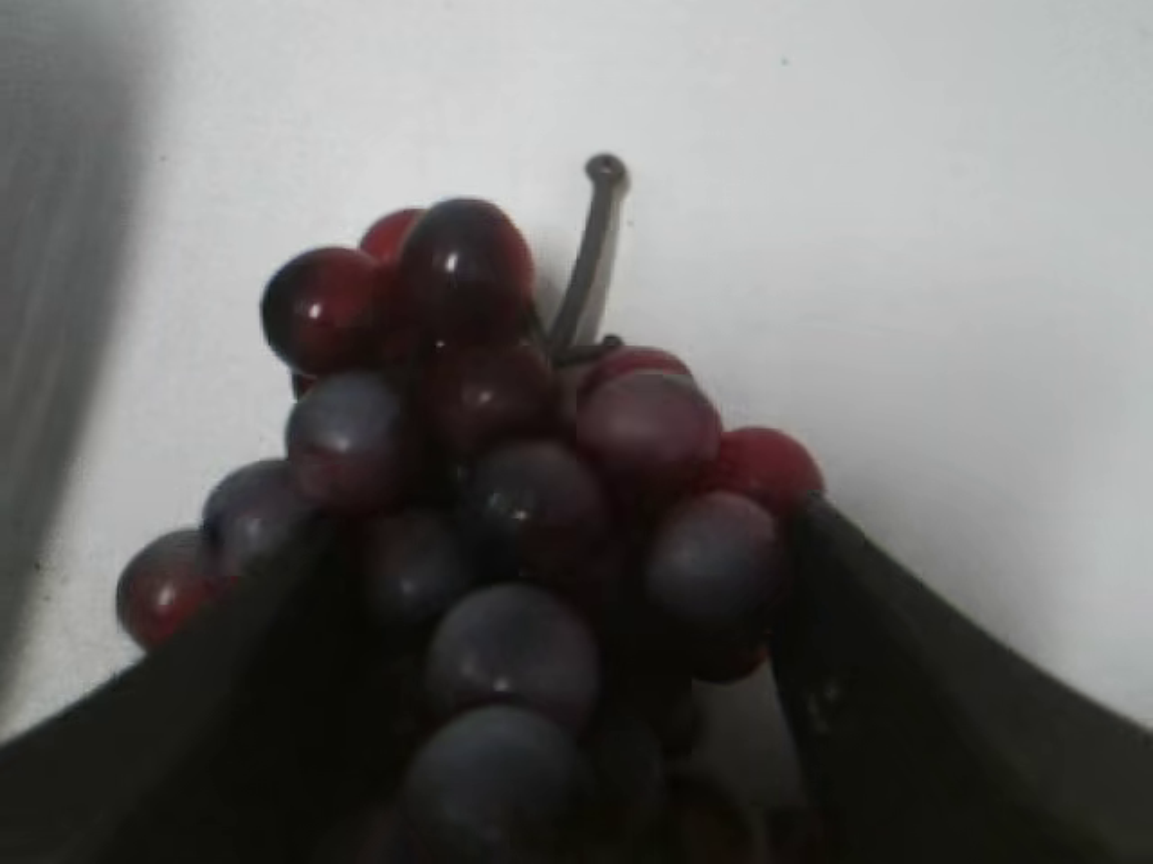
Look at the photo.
- true width of the grape at <510, 643>: 0.013 m
- longest extent of the grape at <510, 643>: 0.018 m
